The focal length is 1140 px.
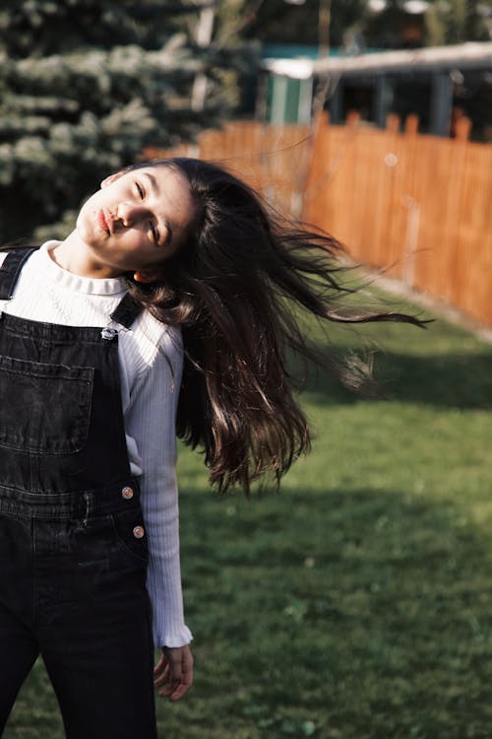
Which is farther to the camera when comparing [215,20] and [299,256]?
[215,20]

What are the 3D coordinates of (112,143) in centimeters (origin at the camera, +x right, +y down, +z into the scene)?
(-98, -166, 841)

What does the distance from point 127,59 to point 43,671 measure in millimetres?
5425

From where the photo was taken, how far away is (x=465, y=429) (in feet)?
28.0

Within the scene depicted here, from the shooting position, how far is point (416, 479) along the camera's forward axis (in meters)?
7.09

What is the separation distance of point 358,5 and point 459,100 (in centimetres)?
2180

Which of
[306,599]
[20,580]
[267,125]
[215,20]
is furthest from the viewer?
[215,20]

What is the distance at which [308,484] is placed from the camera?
6.87 meters

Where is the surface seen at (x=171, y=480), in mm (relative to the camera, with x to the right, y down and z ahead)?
(-155, 231, 2379)

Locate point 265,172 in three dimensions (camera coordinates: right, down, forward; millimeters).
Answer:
(254, -2597, 15102)

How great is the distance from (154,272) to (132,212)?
198mm

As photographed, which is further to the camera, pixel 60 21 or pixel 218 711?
pixel 60 21

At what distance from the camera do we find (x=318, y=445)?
772 centimetres

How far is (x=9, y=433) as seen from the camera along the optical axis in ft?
7.41

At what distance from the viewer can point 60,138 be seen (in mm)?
8383

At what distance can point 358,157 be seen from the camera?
55.2 feet

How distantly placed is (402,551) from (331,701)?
5.60ft

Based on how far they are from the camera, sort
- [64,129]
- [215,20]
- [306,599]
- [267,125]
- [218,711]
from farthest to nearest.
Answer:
[215,20] > [267,125] > [64,129] > [306,599] > [218,711]

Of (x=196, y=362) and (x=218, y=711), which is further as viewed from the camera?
(x=218, y=711)

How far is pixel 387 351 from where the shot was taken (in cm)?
1122

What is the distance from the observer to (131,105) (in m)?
8.52

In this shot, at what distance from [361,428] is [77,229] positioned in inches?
245

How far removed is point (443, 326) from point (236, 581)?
781 centimetres
